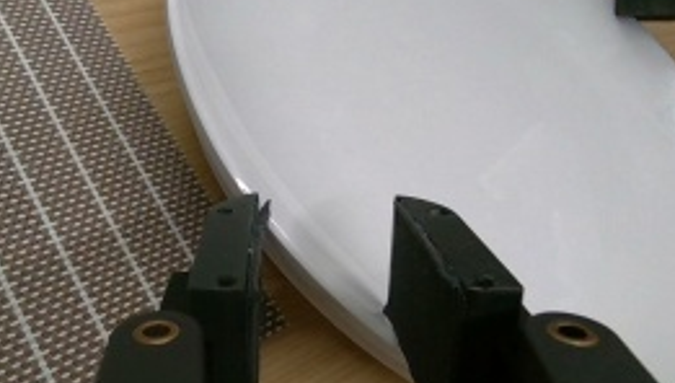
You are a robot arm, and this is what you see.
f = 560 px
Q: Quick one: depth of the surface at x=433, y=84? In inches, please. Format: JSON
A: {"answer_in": 7.4}
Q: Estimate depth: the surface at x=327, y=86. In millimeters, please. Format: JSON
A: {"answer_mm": 163}
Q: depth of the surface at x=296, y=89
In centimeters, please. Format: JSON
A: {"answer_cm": 15.3}
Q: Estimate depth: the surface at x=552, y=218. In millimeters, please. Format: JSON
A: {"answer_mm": 182}
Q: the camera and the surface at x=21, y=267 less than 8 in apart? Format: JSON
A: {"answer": true}
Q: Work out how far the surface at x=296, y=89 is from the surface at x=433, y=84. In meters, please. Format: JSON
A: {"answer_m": 0.056}
